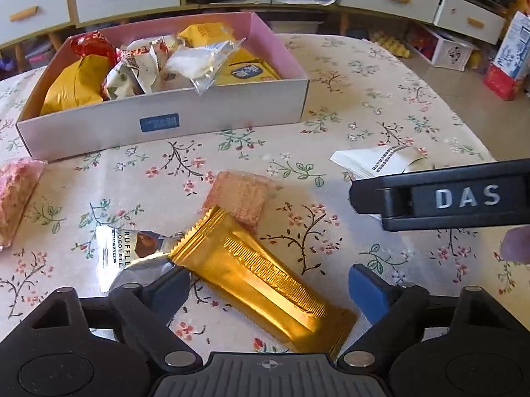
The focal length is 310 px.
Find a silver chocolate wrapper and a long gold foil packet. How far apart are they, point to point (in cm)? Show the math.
Silver chocolate wrapper: pixel (127, 253), depth ~ 15.7 cm
Long gold foil packet: pixel (266, 278), depth ~ 15.6 cm
Offset in the image plane ~ 7.9 cm
Depth offset = 15.7 - 15.6 = 0.1 cm
Straight-line distance = sqrt(offset in the image plane**2 + depth offset**2) = sqrt(7.9**2 + 0.1**2) = 7.9 cm
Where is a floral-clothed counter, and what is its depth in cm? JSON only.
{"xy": [372, 86], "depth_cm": 34.5}
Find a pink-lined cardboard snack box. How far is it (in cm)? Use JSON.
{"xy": [164, 122], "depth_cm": 23.3}
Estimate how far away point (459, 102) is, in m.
1.078
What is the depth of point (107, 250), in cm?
16.3
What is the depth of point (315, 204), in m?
0.218
